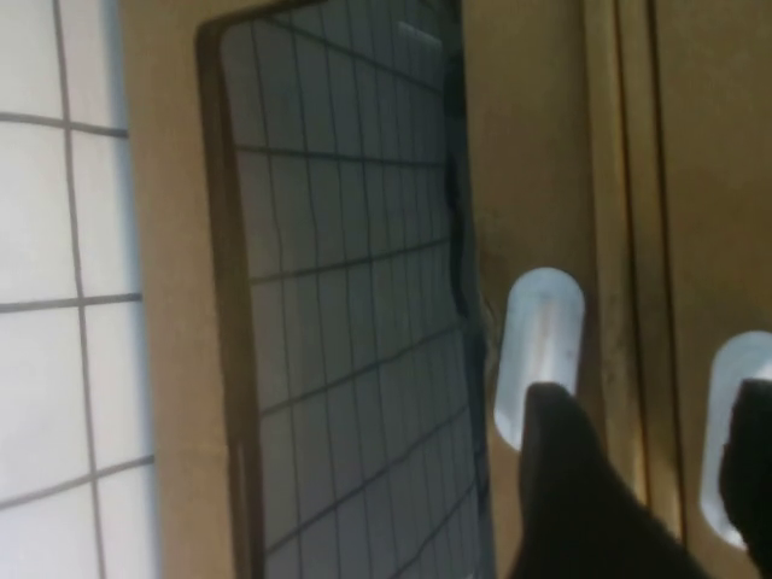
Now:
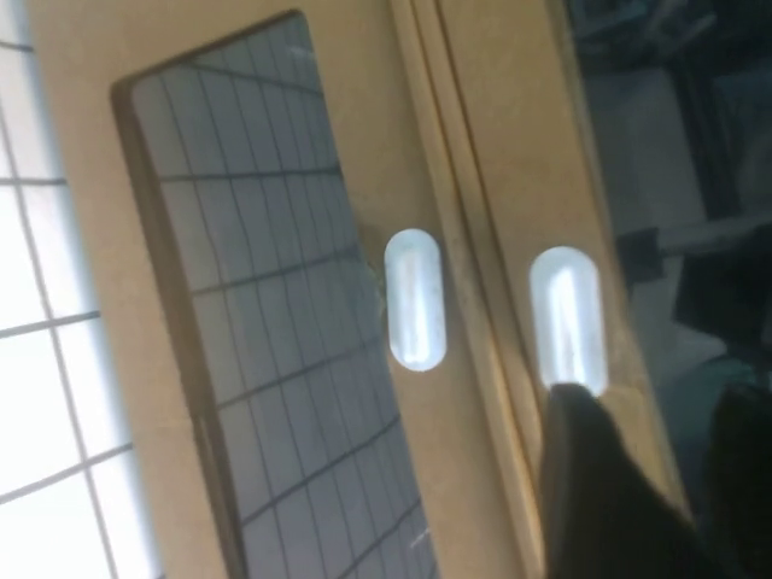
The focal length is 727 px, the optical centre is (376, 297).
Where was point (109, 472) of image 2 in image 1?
[120, 488]
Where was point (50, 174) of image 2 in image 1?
[110, 122]
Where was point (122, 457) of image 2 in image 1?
[138, 473]
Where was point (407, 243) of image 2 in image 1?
[543, 288]
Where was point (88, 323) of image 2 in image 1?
[125, 307]
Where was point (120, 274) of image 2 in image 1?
[171, 258]
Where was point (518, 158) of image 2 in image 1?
[725, 204]
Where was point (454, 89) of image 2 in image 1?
[650, 97]
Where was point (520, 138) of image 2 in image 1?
[734, 177]
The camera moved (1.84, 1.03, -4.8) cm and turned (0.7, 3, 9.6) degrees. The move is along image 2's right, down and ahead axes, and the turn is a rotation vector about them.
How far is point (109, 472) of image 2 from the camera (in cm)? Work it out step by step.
In image 1: (120, 488)
Lens distortion: small
Without the rotation = (120, 488) rotated by (-0.7, -3, -9.6) degrees = (113, 545)
Disparity in y = 545 - 472 = 73 px
Pixels from centre = 545 - 297 = 248 px
Depth = (focal length * move down - pixels from centre * move ahead) / disparity = (727 * 1.03 - 248 * (-4.8)) / 73 = (748.81 - (-1190.4)) / 73 = 1939.21 / 73 = 26.6 cm
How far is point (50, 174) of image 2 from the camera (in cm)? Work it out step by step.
In image 1: (110, 122)
Lens distortion: small
Without the rotation = (110, 122) rotated by (-0.7, -3, -9.6) degrees = (41, 178)
Disparity in x = 41 - 50 = -9 px, too small to triangulate
Estimated depth ≈ 27.3 cm
